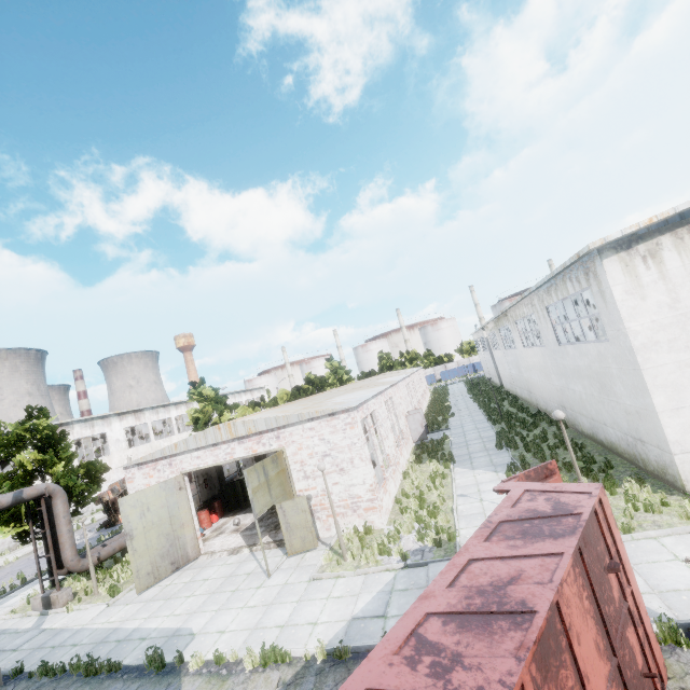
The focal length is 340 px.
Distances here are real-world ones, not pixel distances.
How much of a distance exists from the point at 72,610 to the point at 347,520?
12.1m

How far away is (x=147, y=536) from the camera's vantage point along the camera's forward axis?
14.8m

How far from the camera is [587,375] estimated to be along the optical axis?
49.5ft

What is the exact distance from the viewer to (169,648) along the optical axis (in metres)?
10.1

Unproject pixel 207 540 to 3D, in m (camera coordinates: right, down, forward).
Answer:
(-7.17, 10.20, 17.98)

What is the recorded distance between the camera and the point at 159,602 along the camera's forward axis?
13070 millimetres

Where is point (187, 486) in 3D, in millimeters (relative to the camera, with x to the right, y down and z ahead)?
(-7647, 6864, 16703)

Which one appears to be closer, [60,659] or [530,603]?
[530,603]

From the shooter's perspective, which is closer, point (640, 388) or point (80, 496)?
point (640, 388)

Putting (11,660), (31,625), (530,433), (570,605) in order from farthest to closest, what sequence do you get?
(530,433)
(31,625)
(11,660)
(570,605)

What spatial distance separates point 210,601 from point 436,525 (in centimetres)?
837

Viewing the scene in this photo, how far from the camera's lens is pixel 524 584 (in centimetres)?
414

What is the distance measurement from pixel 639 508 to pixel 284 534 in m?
11.9

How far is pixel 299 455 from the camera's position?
1502 centimetres

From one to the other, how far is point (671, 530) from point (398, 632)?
938cm

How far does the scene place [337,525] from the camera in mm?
12328

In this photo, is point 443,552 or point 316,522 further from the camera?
point 316,522

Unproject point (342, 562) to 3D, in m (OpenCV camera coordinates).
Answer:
(-0.10, 7.68, 12.20)

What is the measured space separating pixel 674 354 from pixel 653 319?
1171 mm

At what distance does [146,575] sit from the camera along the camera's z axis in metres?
14.4

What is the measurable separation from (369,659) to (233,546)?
1501 centimetres

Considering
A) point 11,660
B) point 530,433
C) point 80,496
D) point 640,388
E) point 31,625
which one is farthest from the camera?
point 530,433

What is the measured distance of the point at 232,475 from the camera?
28047 millimetres
